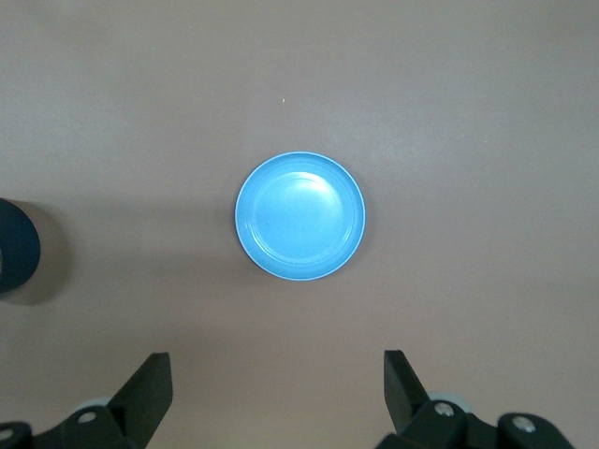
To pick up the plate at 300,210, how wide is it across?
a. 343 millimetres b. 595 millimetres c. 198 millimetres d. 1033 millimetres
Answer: c
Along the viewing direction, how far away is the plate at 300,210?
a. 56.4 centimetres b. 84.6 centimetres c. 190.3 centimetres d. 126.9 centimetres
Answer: a
